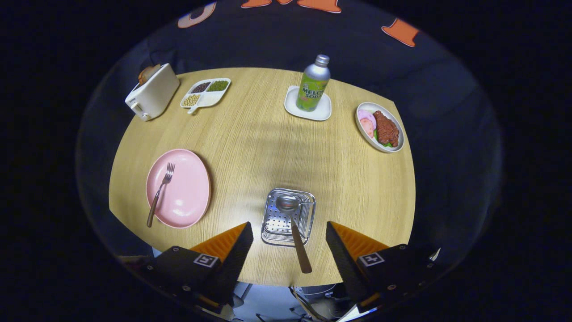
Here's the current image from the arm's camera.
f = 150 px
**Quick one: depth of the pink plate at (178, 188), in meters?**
~0.279 meters

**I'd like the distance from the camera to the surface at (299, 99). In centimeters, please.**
~35.2 centimeters

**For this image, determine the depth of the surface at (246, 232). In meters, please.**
~0.128 meters

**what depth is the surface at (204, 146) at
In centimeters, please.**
~32.6 centimeters

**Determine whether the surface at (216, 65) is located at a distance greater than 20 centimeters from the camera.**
yes

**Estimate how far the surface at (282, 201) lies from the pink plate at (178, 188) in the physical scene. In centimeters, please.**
~25.5 centimeters

